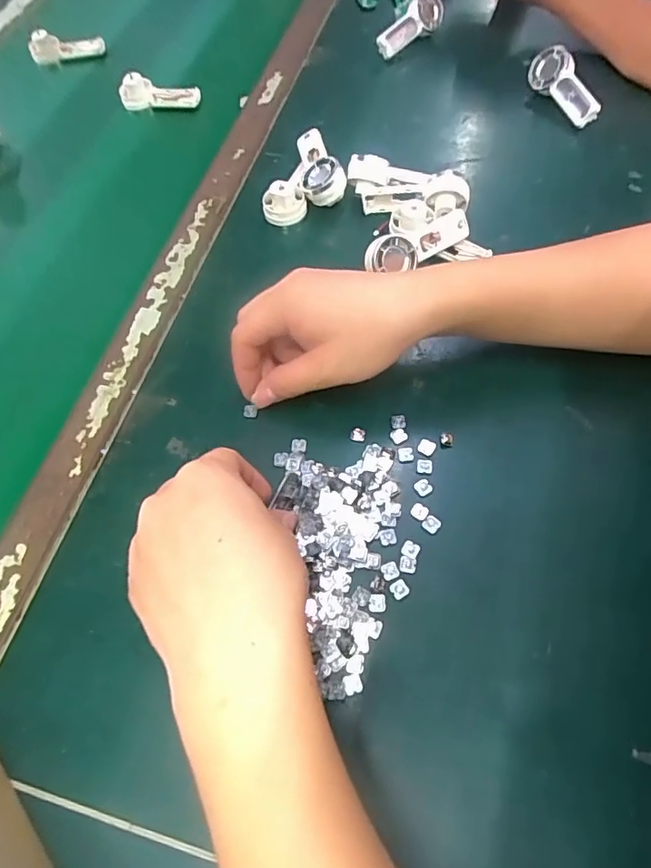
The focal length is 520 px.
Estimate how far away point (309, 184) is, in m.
0.468
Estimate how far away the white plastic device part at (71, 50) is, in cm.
63.6
